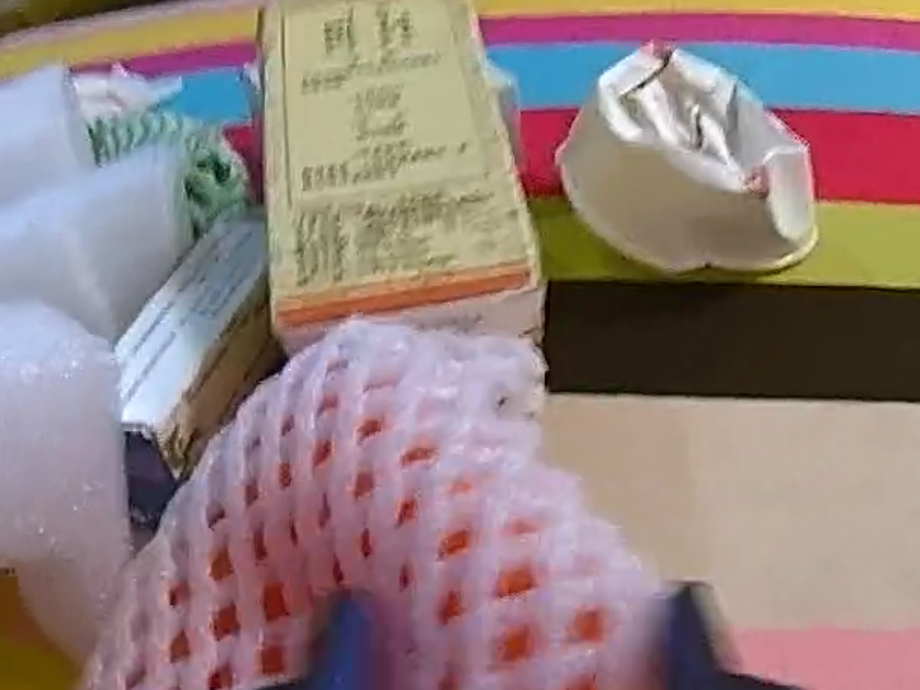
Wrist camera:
- If only the right half of the picture were kept, would the crushed paper cup be cropped out?
- no
- If the crushed paper cup swapped spots with whatever lies at the centre of the frame, would the crushed paper cup head left or right?
- left
